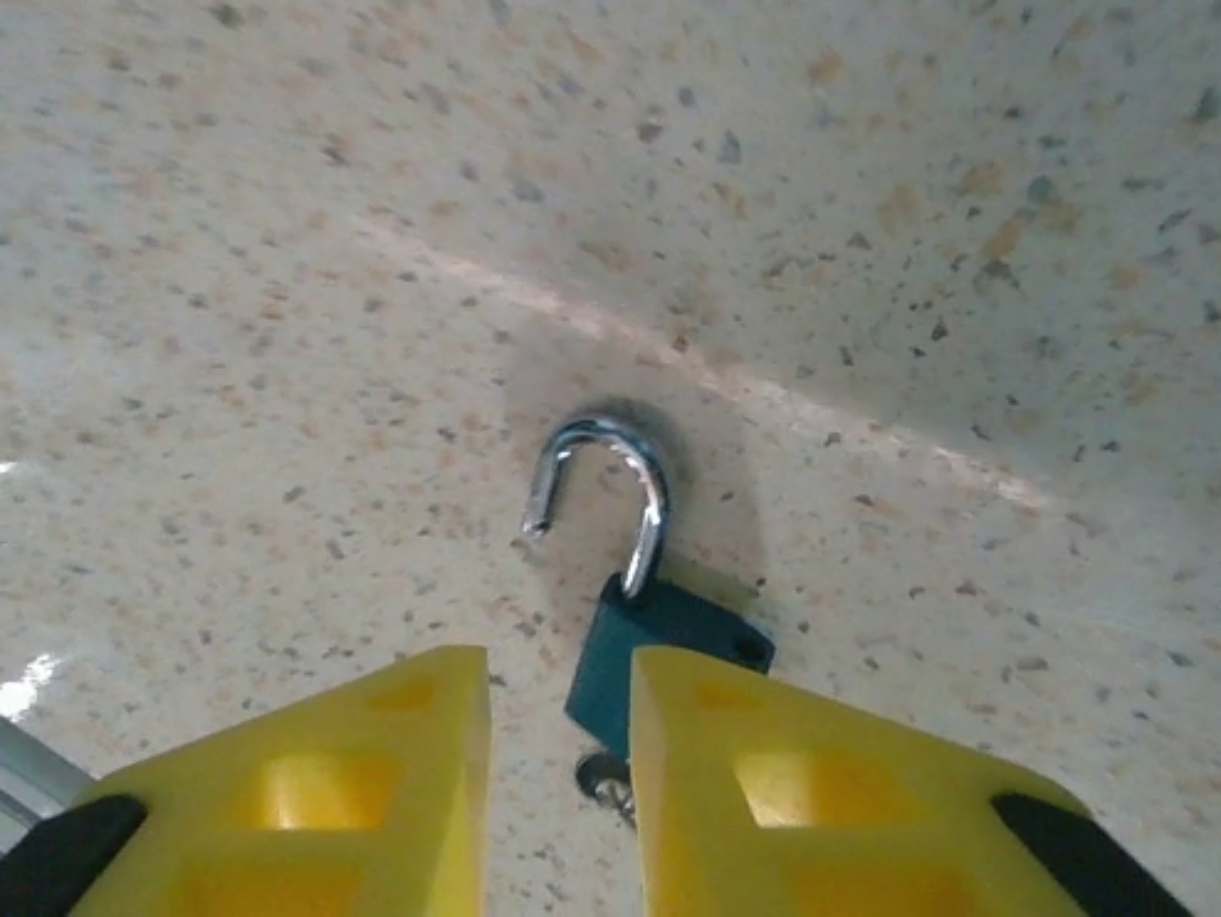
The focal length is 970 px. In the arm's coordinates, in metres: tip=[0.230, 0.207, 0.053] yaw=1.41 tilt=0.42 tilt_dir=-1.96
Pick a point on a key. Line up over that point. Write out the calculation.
Key: pixel (604, 779)
Going straight down, the gripper lands at: (680, 495)
Offset right in the image ≈ -0.010 m
Offset up in the image ≈ -0.054 m
Image right, in the arm's axes = (cos(yaw), sin(yaw)) = (cos(1.41), sin(1.41)) = (0.160, 0.987)
Image up, in the arm's axes = (-sin(yaw), cos(yaw)) = (-0.987, 0.160)
Move = offset right · image right + offset up · image up = -0.010 · (0.160, 0.987) + (-0.054) · (-0.987, 0.160) = (0.052, -0.019) m
Goal = tip + move = (0.230, 0.207) + (0.052, -0.019) = (0.282, 0.188) m
Length of the move = √(0.052² + (-0.019)²) = 0.055 m
Lined up before the move (within 0.02 m)? 0.055 ≥ 0.02, so no
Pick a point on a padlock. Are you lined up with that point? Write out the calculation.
Padlock: pixel (609, 668)
Going straight down, the gripper lands at: (680, 495)
Offset right in the image ≈ -0.007 m
Offset up in the image ≈ -0.025 m
Image right, in the arm's axes = (cos(yaw), sin(yaw)) = (cos(1.41), sin(1.41)) = (0.160, 0.987)
Image up, in the arm's axes = (-sin(yaw), cos(yaw)) = (-0.987, 0.160)
Move = offset right · image right + offset up · image up = -0.007 · (0.160, 0.987) + (-0.025) · (-0.987, 0.160) = (0.024, -0.011) m
Goal = tip + move = (0.230, 0.207) + (0.024, -0.011) = (0.254, 0.196) m
Length of the move = √(0.024² + (-0.011)²) = 0.026 m
Lined up (within 0.02 m)? 0.026 ≥ 0.02, so no
